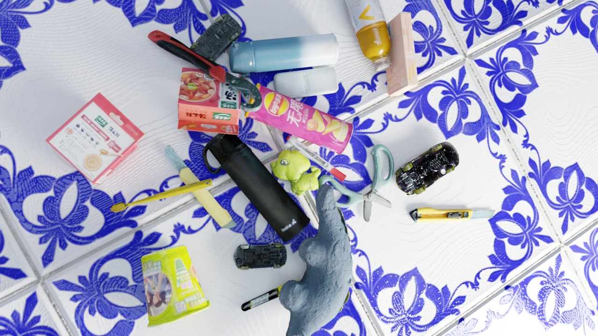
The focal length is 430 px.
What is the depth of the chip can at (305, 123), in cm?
86.1
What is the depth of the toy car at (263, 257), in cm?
83.9
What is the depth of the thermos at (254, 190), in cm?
83.8
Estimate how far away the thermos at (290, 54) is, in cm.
87.1
